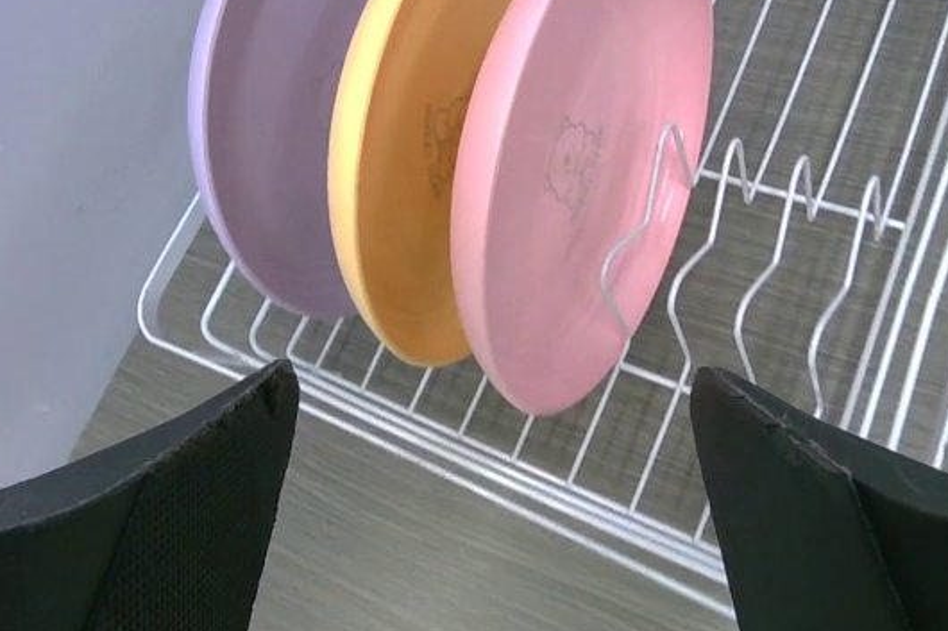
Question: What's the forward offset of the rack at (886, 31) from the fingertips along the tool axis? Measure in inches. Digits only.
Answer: 10.8

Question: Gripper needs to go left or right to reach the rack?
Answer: right

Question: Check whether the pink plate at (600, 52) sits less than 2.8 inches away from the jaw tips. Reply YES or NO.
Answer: NO

